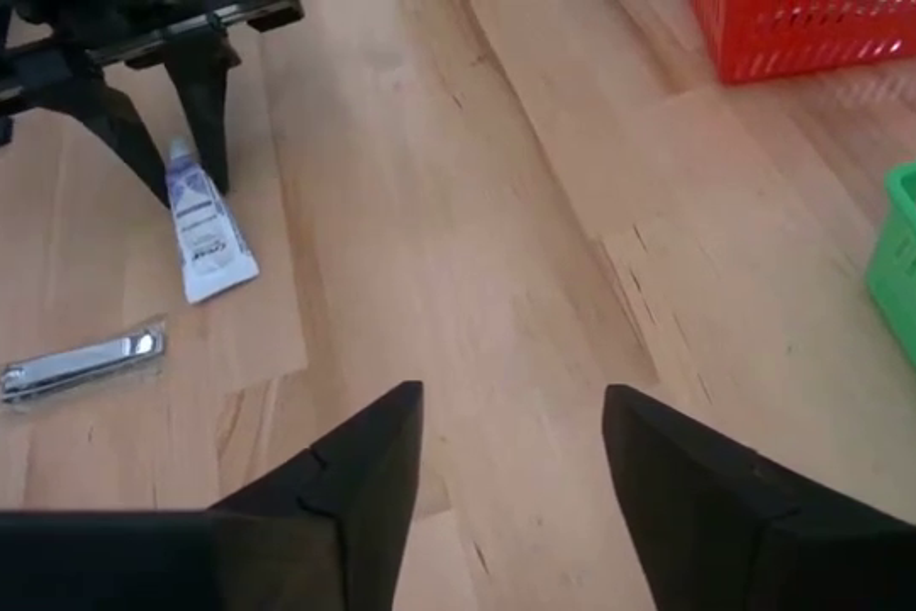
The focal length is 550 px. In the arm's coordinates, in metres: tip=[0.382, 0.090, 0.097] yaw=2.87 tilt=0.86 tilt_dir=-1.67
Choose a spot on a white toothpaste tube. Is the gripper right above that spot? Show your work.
White toothpaste tube: at (217, 260)
Where the gripper would land: (558, 494)
Offset right in the picture ≈ -0.160 m
Offset up in the picture ≈ 0.114 m
Picture right, in the arm's axes = (cos(yaw), sin(yaw)) = (cos(2.87), sin(2.87)) = (-0.963, 0.268)
Picture up, in the arm's axes = (-sin(yaw), cos(yaw)) = (-0.268, -0.963)
Move = offset right × picture right + offset up × picture up = -0.160 × (-0.963, 0.268) + 0.114 × (-0.268, -0.963) = (0.124, -0.153) m
Goal = tip + move = (0.382, 0.090) + (0.124, -0.153) = (0.506, -0.063) m
Length of the move = √(0.124² + (-0.153)²) = 0.197 m
Lined up (within 0.02 m)? 0.197 ≥ 0.02, so no
